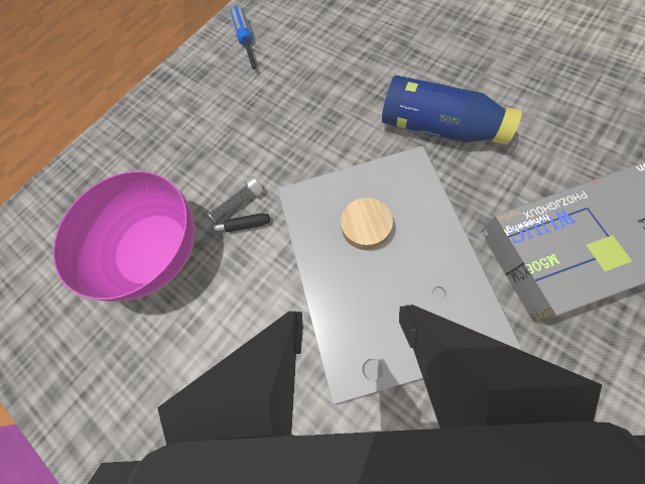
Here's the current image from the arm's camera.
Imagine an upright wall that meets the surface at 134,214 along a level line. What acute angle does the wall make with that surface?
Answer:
48°
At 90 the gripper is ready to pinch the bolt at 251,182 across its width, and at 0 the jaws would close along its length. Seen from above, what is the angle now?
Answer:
37°
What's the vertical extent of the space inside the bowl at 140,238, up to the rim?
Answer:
4 centimeters
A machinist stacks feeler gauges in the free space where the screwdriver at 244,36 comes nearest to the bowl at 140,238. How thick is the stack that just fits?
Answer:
18 centimeters
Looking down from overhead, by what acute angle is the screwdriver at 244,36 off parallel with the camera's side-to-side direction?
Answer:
73°
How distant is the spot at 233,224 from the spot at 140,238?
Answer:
9 centimeters
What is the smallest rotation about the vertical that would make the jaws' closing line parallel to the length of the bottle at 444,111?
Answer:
25°
